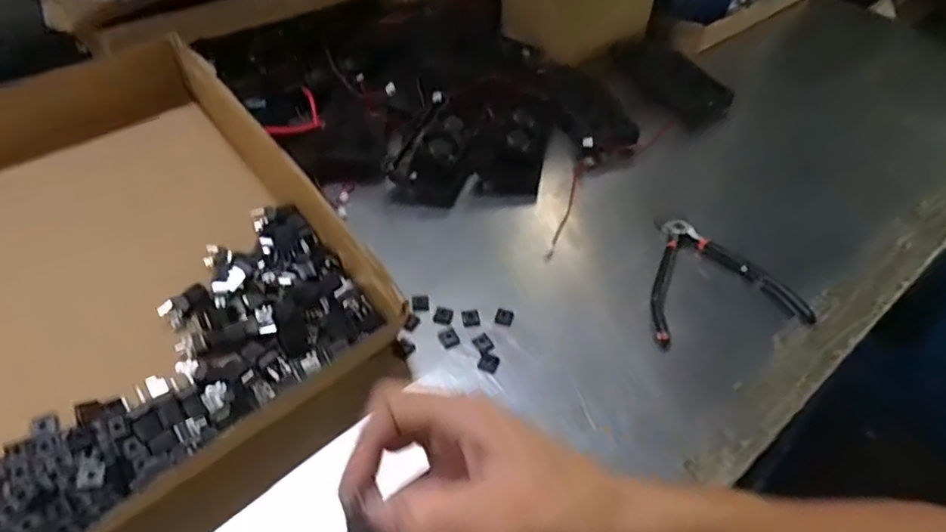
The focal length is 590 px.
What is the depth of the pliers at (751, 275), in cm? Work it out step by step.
Edges: (650, 316), (816, 316)
True size parallel to the image plane ~ 13.8 cm
Size in pixels = 816 - 650 = 166 px
Depth = focal length * true size / size in pixels = 590 * 13.8 / 166 = 49.0 cm
